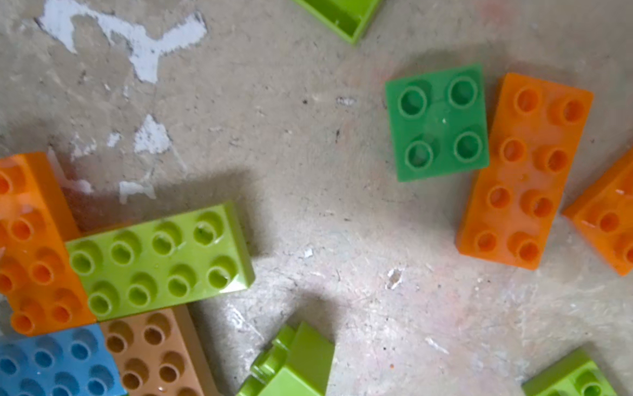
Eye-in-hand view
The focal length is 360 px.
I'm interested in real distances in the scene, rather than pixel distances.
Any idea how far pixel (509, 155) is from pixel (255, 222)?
Approximately 4.0 inches.
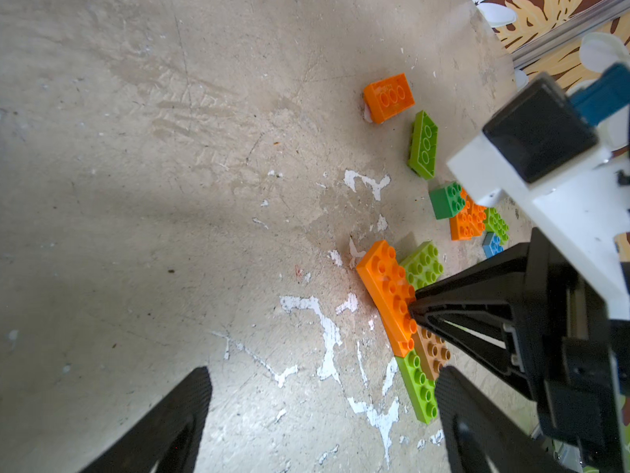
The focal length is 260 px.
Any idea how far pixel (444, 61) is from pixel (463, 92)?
Approximately 2.2 inches.
